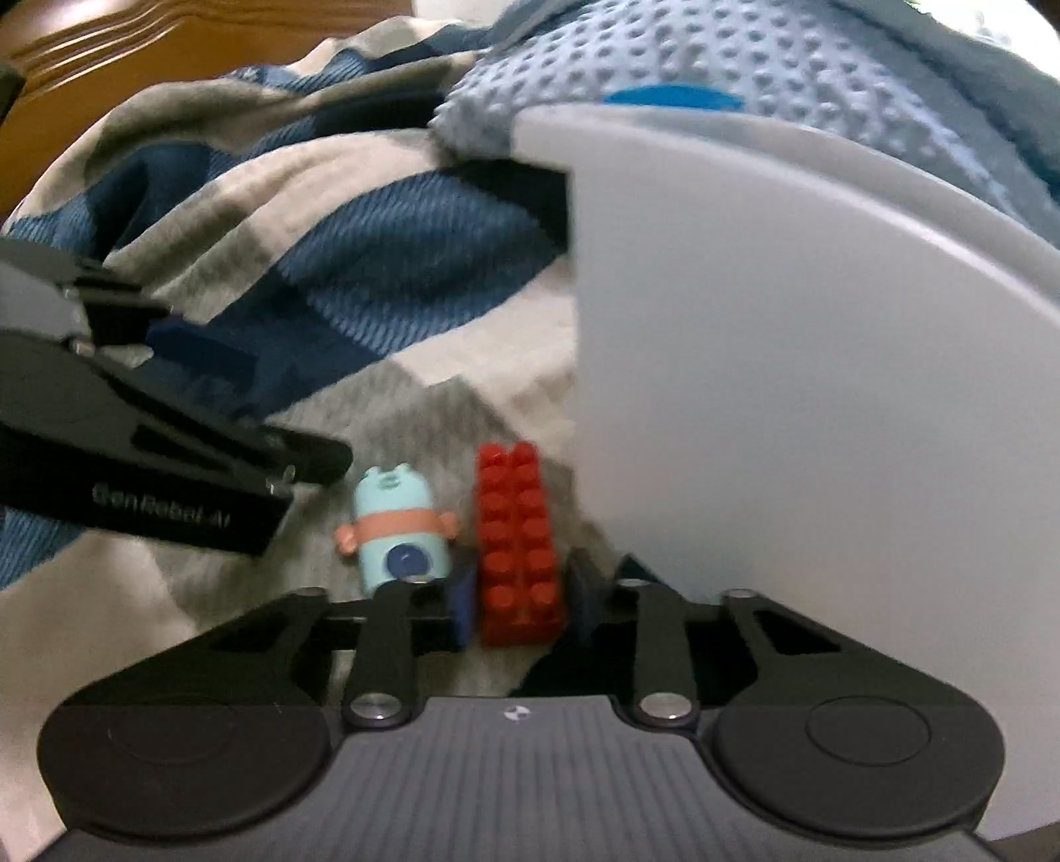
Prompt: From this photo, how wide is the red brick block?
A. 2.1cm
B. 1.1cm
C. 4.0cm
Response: A. 2.1cm

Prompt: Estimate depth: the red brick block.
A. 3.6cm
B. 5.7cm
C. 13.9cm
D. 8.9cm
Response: C. 13.9cm

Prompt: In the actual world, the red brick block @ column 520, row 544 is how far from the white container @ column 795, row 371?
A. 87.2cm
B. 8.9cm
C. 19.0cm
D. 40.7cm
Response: B. 8.9cm

